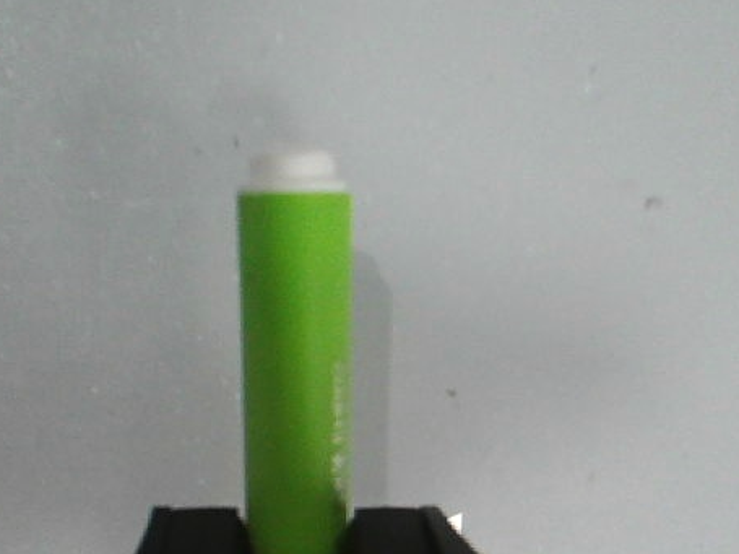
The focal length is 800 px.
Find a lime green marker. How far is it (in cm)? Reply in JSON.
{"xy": [294, 203], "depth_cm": 9.5}
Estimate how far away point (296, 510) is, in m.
0.105
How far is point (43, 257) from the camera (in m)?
0.129
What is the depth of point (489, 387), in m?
0.136
